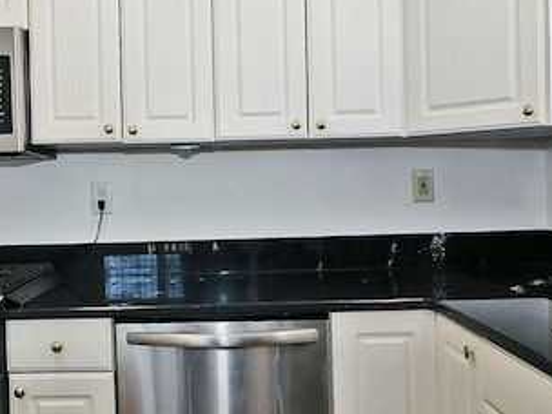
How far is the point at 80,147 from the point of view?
234 centimetres

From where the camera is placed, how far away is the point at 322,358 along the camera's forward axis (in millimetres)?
1862

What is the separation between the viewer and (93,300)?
1.91 m

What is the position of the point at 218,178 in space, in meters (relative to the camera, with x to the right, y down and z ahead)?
(-0.21, -0.10, 2.46)

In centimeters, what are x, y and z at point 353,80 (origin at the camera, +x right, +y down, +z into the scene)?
(23, -38, 217)

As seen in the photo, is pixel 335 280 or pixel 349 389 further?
pixel 335 280

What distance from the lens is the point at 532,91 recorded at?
6.30 ft

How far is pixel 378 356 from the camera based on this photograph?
6.20ft

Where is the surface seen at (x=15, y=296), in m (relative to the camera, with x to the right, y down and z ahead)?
(-0.74, 0.26, 1.90)

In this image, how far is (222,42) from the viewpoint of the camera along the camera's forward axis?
6.98 ft

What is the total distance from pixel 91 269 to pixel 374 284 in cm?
99

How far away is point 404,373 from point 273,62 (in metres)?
0.98

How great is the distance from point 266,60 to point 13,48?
0.76 meters

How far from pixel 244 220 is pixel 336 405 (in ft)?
2.68

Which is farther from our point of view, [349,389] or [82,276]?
[82,276]

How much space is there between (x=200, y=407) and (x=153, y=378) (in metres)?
0.15

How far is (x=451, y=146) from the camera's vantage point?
2.52m

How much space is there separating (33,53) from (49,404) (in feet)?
3.44

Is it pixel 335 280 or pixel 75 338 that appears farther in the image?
pixel 335 280

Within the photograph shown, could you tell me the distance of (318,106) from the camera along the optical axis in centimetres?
216

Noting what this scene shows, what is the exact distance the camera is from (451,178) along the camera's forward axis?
99.6 inches
